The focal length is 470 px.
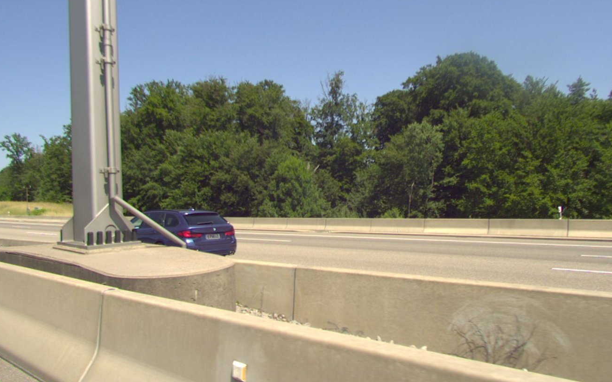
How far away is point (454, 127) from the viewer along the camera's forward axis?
2275 inches

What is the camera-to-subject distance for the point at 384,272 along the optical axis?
10.7 m

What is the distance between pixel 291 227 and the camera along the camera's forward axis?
381 inches

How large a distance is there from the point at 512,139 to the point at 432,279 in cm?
5037

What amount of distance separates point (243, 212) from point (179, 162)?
62.0m

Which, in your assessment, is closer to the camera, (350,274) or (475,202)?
(350,274)

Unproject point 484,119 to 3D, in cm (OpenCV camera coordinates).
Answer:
(2071, -804, 5409)

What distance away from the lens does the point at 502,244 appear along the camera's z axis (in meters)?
17.9

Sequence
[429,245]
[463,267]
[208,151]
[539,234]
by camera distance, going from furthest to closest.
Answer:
[208,151], [539,234], [429,245], [463,267]

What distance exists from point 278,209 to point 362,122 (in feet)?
229

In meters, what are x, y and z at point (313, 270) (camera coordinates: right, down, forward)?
(0.18, 1.86, 11.14)

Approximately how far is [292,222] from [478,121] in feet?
162

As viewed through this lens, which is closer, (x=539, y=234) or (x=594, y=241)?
(x=594, y=241)

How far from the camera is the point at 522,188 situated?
47.6 meters

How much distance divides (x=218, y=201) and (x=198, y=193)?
3.13 meters

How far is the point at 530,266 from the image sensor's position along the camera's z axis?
36.6ft

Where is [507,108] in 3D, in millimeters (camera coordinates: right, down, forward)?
(28746, -11388, 66734)

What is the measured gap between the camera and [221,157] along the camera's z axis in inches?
2630

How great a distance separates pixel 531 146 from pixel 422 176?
12.2 m

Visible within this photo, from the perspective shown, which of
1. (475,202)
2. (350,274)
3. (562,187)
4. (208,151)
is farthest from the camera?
(208,151)

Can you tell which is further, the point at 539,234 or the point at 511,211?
the point at 511,211

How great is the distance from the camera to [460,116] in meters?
57.6

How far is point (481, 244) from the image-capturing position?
18636mm
